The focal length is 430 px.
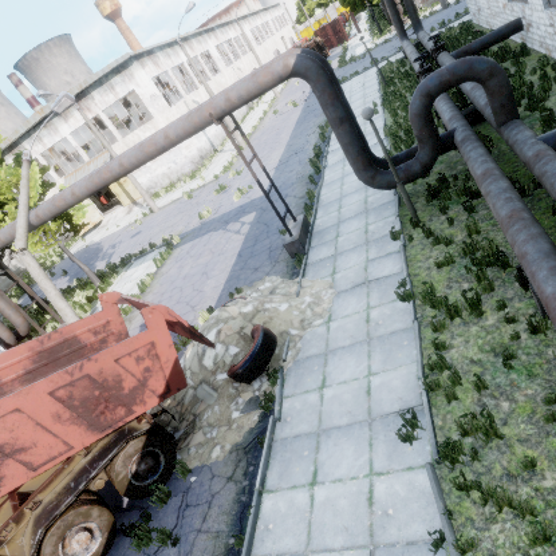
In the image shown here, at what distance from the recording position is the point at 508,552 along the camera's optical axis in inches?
201

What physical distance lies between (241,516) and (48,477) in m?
3.78

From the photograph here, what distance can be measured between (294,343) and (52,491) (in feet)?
18.3

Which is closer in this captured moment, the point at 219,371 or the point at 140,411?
the point at 140,411

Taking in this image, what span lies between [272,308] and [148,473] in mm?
4576

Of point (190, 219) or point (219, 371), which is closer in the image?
point (219, 371)

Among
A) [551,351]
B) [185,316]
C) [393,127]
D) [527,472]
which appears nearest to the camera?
[527,472]

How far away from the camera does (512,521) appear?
17.4ft

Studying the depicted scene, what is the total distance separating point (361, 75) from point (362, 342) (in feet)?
96.0

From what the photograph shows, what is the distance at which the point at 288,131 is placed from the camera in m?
30.1

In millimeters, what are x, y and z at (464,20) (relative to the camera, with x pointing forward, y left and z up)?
(28696, -12868, 17792)

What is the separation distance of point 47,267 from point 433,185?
1359 inches

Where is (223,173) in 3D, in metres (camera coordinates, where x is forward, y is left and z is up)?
(30.00, 3.84, 7.44)

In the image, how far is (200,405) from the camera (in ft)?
32.9

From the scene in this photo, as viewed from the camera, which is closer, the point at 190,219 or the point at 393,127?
the point at 393,127

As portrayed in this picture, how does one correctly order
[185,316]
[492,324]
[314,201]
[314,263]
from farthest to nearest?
[314,201] > [185,316] > [314,263] > [492,324]

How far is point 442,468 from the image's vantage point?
6242mm

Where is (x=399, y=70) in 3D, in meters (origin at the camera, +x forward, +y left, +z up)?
(26.28, -7.67, 13.08)

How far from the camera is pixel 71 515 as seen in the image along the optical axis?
787 centimetres

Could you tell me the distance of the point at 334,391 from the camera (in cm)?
850

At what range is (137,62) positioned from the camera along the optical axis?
32714 mm

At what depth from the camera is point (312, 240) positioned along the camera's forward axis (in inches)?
563

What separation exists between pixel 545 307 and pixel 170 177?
35354mm
